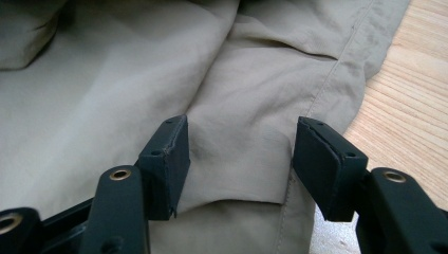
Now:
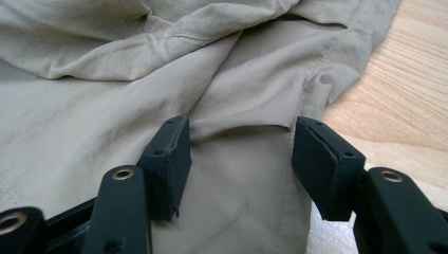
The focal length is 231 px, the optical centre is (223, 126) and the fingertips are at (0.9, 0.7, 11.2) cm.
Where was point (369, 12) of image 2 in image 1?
[361, 41]
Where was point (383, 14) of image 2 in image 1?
[376, 43]
